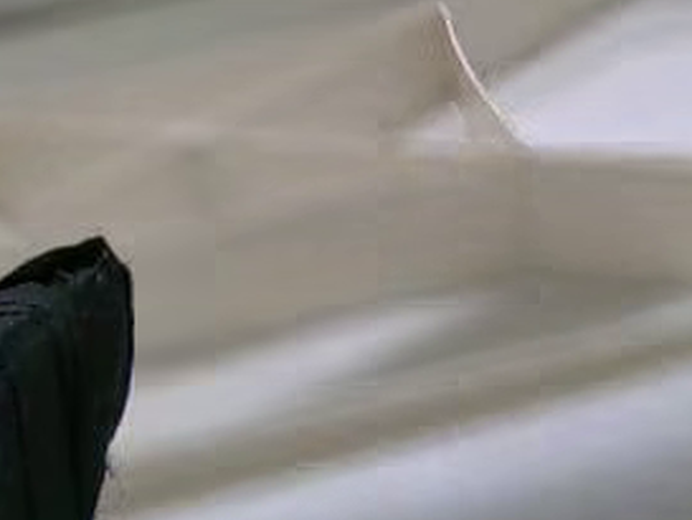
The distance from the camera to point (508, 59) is 342 millimeters.
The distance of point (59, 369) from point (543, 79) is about 270 millimeters.
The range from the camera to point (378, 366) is 223 millimeters.
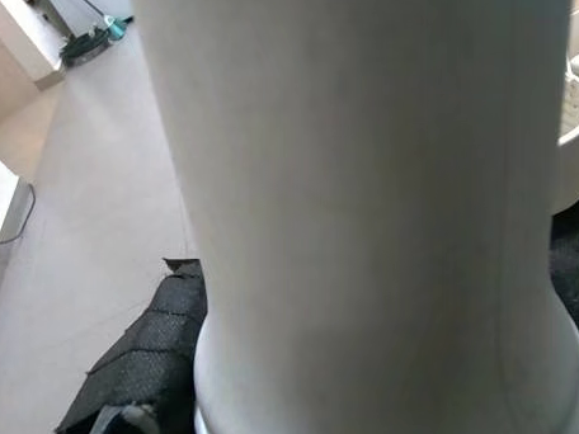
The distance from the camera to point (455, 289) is 58 millimeters.
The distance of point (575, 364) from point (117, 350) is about 57 millimeters.
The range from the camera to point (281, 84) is 50 millimeters.
